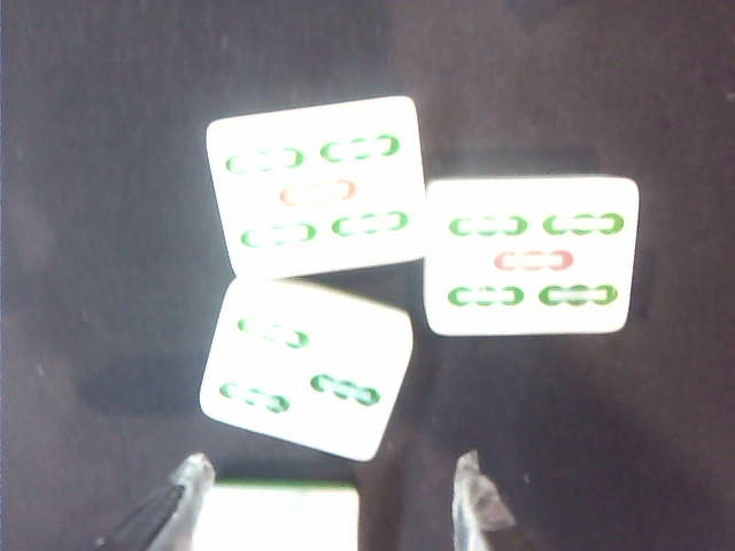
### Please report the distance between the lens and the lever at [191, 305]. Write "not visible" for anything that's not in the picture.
not visible

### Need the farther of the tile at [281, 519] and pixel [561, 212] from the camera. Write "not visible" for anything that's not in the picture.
the tile at [281, 519]

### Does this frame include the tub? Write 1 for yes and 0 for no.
0

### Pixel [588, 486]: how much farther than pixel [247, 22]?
1.2 in

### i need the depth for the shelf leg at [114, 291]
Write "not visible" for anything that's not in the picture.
not visible

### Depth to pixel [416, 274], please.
5.6 in

